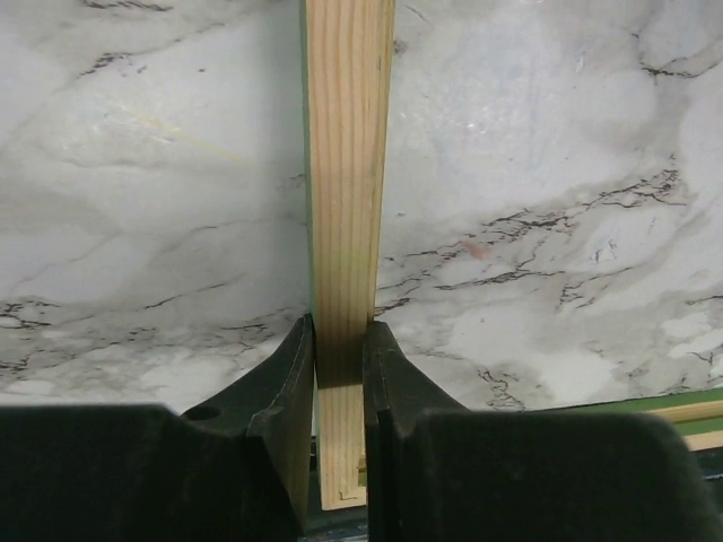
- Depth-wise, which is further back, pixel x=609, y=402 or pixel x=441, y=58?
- pixel x=609, y=402
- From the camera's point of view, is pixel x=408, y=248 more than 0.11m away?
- yes
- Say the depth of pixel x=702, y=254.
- 0.167m
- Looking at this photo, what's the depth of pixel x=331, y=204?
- 0.112m
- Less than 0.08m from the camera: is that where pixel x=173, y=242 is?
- no
